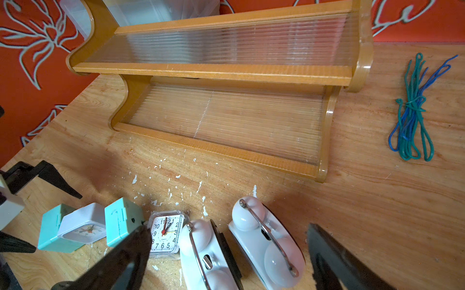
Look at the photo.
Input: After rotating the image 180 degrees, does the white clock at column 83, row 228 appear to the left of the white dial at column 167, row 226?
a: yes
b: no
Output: b: no
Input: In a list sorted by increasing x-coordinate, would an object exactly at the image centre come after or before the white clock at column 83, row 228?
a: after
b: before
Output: a: after
